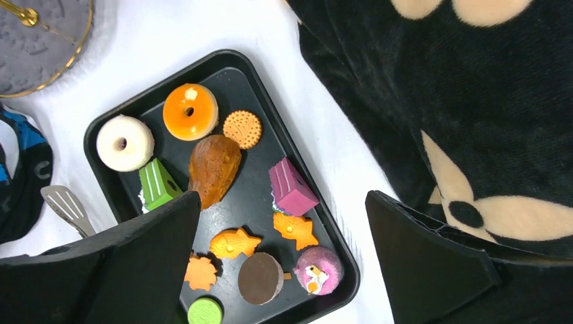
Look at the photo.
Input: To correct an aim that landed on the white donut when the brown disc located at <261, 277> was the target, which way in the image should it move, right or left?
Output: right
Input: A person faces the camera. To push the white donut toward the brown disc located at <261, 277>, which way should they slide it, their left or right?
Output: left
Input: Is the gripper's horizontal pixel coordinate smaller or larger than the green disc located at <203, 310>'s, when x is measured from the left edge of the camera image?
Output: larger
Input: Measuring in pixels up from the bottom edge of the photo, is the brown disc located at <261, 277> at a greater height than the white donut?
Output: no
